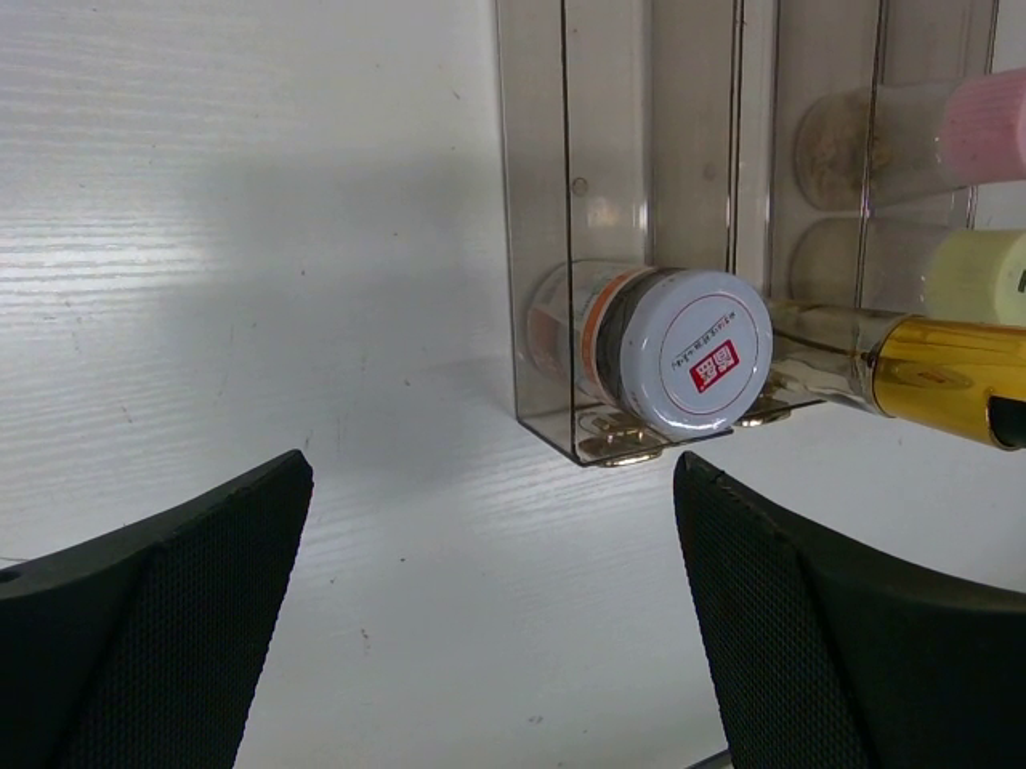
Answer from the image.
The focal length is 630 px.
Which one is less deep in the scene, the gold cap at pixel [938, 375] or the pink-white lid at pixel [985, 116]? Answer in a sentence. In the depth comparison of the gold cap at pixel [938, 375] and the pink-white lid at pixel [985, 116], the closer one is the gold cap.
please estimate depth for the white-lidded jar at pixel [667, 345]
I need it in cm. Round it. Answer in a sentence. From the lens, the white-lidded jar at pixel [667, 345] is about 22 cm away.
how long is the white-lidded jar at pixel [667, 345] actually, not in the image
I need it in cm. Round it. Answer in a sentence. The longest side of the white-lidded jar at pixel [667, 345] is approximately 10 cm.
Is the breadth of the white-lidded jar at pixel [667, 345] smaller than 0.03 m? no
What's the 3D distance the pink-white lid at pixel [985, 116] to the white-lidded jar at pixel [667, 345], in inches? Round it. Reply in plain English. Straight-line distance, the pink-white lid at pixel [985, 116] to the white-lidded jar at pixel [667, 345]: 7 in.
